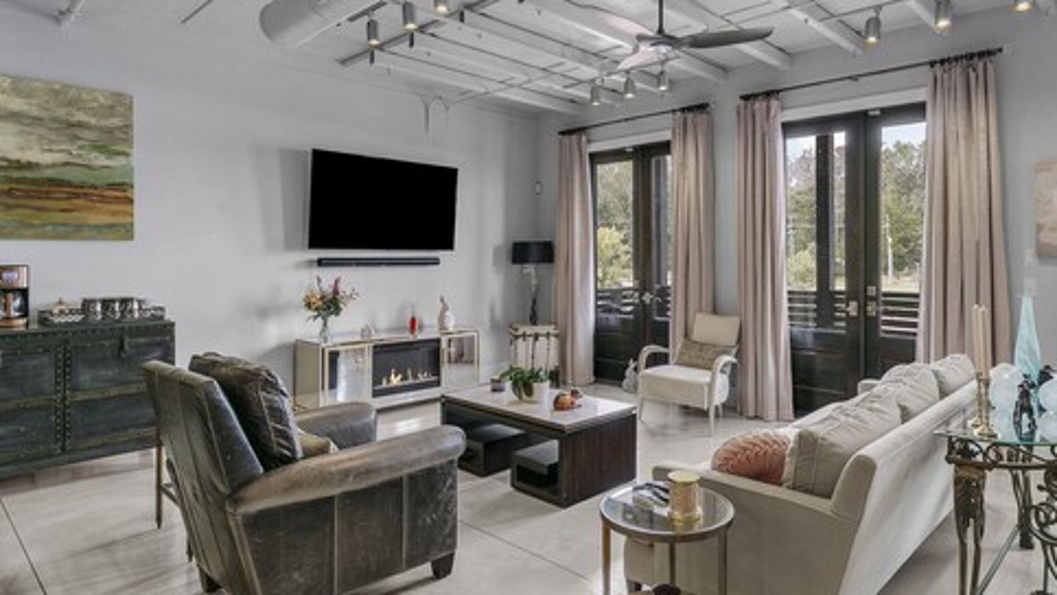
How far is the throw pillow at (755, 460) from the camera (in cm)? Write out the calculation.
Edges: (711, 458), (787, 458)
Real size ≈ 29.0 cm
Size in pixels = 787 − 711 = 76 px
Focal length ≈ 660 px
Depth = focal length × real size / size in pixels = 660 × 29.0 / 76 = 251.8 cm
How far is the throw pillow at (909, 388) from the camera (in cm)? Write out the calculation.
Edges: (895, 365), (926, 410)
Real size ≈ 24.5 cm
Size in pixels = √((926 − 895)² + (410 − 365)²) = 55 px
Depth = focal length × real size / size in pixels = 660 × 24.5 / 55 = 294.0 cm
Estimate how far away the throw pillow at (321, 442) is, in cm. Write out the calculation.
Edges: (300, 449), (339, 449)
Real size ≈ 17.1 cm
Size in pixels = 339 − 300 = 39 px
Depth = focal length × real size / size in pixels = 660 × 17.1 / 39 = 289.4 cm
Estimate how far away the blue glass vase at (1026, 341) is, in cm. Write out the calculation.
Edges: (1023, 294), (1036, 379)
Real size ≈ 36.4 cm
Size in pixels = √((1036 − 1023)² + (379 − 294)²) = 86 px
Depth = focal length × real size / size in pixels = 660 × 36.4 / 86 = 279.3 cm
